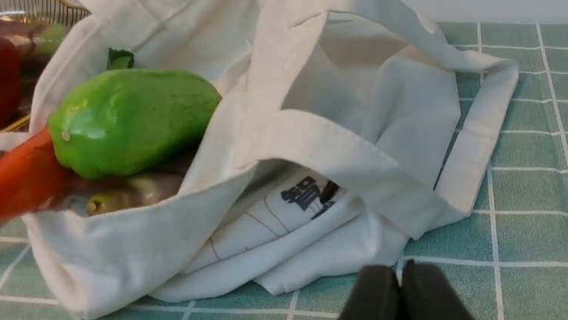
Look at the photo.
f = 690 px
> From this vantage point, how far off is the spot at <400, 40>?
It's about 49.2 cm away.
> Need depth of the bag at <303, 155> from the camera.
I'd estimate 29.6 cm.
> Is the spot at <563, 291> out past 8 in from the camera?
yes
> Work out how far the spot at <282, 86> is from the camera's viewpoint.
Somewhere near 33.3 cm.
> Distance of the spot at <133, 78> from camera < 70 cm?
yes
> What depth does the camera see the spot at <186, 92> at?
That's 36.7 cm.
